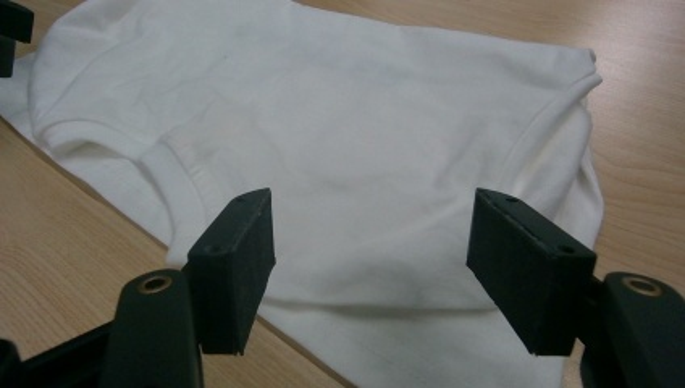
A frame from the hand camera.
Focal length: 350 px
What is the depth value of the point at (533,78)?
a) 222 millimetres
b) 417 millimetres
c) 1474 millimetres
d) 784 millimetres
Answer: a
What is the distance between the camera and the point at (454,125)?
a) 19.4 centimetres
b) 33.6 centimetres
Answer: a
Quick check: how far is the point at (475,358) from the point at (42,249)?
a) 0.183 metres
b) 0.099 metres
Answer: a
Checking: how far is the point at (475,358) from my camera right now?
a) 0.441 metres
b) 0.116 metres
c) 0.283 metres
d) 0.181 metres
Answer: b
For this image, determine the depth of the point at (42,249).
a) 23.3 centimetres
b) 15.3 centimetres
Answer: b
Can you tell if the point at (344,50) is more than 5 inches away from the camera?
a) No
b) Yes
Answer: b
